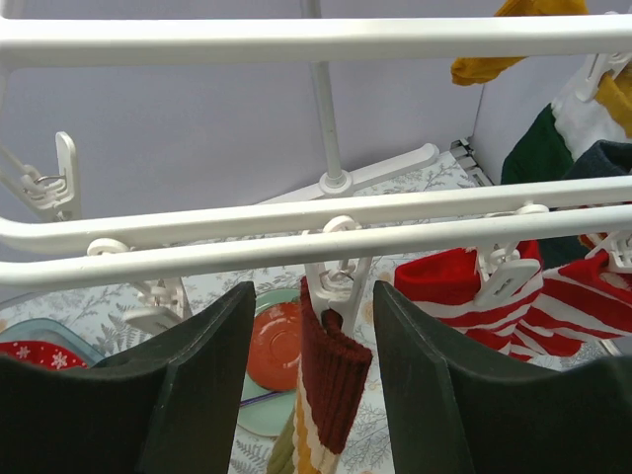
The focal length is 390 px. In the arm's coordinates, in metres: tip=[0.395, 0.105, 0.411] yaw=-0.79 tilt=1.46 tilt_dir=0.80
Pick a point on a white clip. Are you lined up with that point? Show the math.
White clip: pixel (330, 293)
Where the gripper would land if lowered straight down: (312, 291)
Gap right in the image ≈ 0.009 m
Gap up in the image ≈ -0.007 m
Image right, in the arm's axes = (cos(yaw), sin(yaw)) = (cos(-0.79), sin(-0.79)) = (0.704, -0.710)
Image up, in the arm's axes = (-sin(yaw), cos(yaw)) = (0.710, 0.704)
Move = gap right · image right + gap up · image up = 0.009 · (0.704, -0.710) + (-0.007) · (0.710, 0.704) = (0.001, -0.011) m
Goal = tip + move = (0.395, 0.105) + (0.001, -0.011) = (0.396, 0.094) m
Length of the move = √(0.001² + (-0.011)²) = 0.011 m
Lined up (within 0.02 m)? 0.011 < 0.02, so yes
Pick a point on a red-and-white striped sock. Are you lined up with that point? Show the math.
Red-and-white striped sock: pixel (583, 305)
Where the gripper would land if lowered straight down: (312, 291)
Gap right in the image ≈ 0.127 m
Gap up in the image ≈ 0.013 m, after correcting for the viewing angle (in raw pixels, the point is below the landing spot)
Image right, in the arm's axes = (cos(yaw), sin(yaw)) = (cos(-0.79), sin(-0.79)) = (0.704, -0.710)
Image up, in the arm's axes = (-sin(yaw), cos(yaw)) = (0.710, 0.704)
Move = gap right · image right + gap up · image up = 0.127 · (0.704, -0.710) + 0.013 · (0.710, 0.704) = (0.099, -0.081) m
Goal = tip + move = (0.395, 0.105) + (0.099, -0.081) = (0.494, 0.024) m
Length of the move = √(0.099² + (-0.081)²) = 0.128 m
Lined up (within 0.02 m)? 0.128 ≥ 0.02, so no
